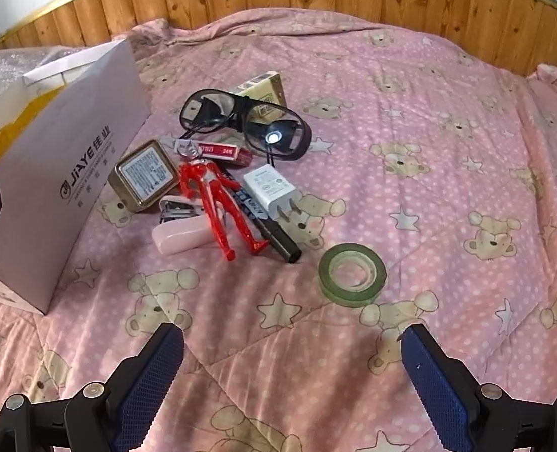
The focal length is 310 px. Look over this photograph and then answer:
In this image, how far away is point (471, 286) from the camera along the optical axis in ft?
0.666

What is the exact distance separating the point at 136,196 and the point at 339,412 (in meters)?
0.217

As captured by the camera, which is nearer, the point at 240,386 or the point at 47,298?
the point at 240,386

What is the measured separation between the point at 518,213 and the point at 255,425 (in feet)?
0.997

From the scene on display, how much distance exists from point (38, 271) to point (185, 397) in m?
0.175

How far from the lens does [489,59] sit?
0.497m

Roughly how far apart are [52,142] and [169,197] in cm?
13.8

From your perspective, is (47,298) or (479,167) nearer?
(47,298)

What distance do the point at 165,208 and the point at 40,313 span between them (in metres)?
0.155

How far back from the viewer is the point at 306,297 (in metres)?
0.212

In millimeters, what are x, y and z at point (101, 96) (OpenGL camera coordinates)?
(-200, 148, -284)

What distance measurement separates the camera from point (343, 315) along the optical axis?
0.659 ft

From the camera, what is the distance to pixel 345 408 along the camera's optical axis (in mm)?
158

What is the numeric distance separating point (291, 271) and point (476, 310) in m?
0.145

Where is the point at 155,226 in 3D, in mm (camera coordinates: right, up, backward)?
(-111, 1, -262)

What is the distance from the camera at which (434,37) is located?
47.5cm

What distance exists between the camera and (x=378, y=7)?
488 mm

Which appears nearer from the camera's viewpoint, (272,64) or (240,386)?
(240,386)

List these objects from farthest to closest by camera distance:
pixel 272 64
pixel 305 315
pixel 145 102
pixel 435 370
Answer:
1. pixel 272 64
2. pixel 145 102
3. pixel 305 315
4. pixel 435 370

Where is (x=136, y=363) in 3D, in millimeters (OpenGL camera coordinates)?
(-44, -41, -80)

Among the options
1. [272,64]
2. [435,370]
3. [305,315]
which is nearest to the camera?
[435,370]

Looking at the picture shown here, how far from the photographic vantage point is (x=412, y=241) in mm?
236

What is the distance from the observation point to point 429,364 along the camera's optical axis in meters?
0.081
